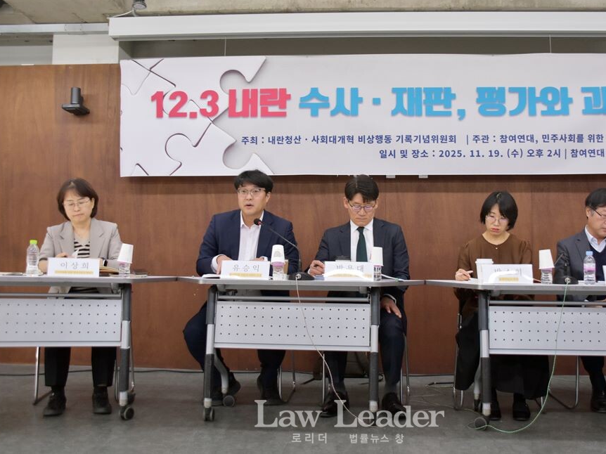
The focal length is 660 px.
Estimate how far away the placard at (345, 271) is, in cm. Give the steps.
Endpoints: (324, 270), (374, 271)
True size ≈ 25.1 cm
Size in pixels = √((374 − 324)² + (271 − 270)²) = 50 px
Depth = focal length × true size / size in pixels = 660 × 25.1 / 50 = 331.3 cm
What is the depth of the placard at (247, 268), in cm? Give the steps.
Endpoints: (221, 269), (270, 270)
True size ≈ 25.5 cm
Size in pixels = √((270 − 221)² + (270 − 269)²) = 49 px
Depth = focal length × true size / size in pixels = 660 × 25.5 / 49 = 343.5 cm
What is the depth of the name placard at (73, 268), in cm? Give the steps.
Endpoints: (47, 266), (100, 267)
True size ≈ 27.2 cm
Size in pixels = √((100 − 47)² + (267 − 266)²) = 53 px
Depth = focal length × true size / size in pixels = 660 × 27.2 / 53 = 338.7 cm
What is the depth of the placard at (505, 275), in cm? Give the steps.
Endpoints: (477, 274), (532, 274)
True size ≈ 26.7 cm
Size in pixels = 532 − 477 = 55 px
Depth = focal length × true size / size in pixels = 660 × 26.7 / 55 = 320.4 cm
